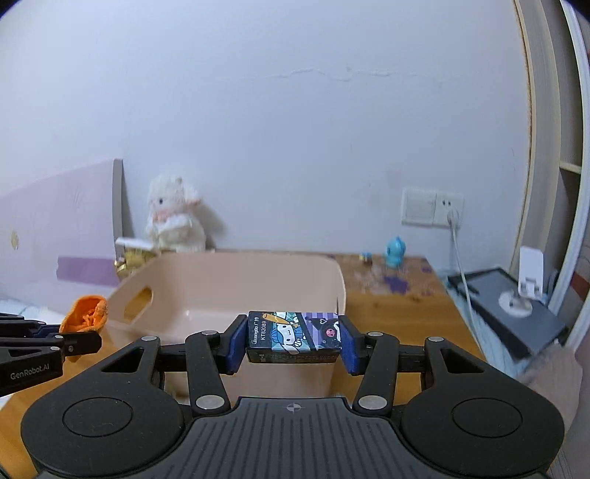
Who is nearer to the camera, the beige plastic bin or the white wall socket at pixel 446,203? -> The beige plastic bin
